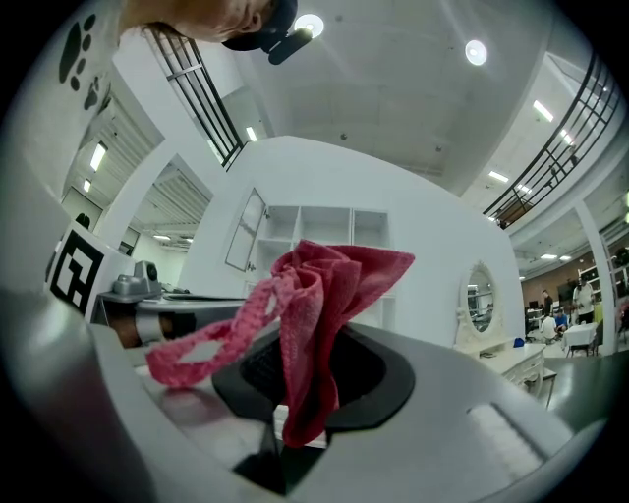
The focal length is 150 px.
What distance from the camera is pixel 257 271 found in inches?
41.24

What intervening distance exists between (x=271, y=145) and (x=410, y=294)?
2.57 metres

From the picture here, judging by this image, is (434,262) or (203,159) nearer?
(434,262)

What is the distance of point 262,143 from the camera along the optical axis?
6.799 ft

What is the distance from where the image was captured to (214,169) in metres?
1.70

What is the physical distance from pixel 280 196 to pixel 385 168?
1.23m

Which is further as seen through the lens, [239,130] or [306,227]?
[239,130]

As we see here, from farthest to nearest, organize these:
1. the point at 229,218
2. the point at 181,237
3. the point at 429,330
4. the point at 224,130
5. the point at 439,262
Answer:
the point at 181,237 → the point at 224,130 → the point at 229,218 → the point at 439,262 → the point at 429,330

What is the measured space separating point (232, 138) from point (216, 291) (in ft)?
8.66

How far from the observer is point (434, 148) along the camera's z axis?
3.08 m

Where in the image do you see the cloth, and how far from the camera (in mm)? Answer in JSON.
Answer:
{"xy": [314, 295], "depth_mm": 73}

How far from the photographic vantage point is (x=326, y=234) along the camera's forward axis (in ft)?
4.00

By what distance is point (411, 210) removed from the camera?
123.6 cm

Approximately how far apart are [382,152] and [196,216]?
5.09 m

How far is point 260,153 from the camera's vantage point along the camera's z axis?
1.93 meters

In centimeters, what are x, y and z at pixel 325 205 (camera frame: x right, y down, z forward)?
(7.3, -31.6, 107.7)

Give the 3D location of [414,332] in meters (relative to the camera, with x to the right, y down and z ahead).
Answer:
(0.691, 0.594, 0.850)

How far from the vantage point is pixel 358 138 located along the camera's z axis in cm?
355.4
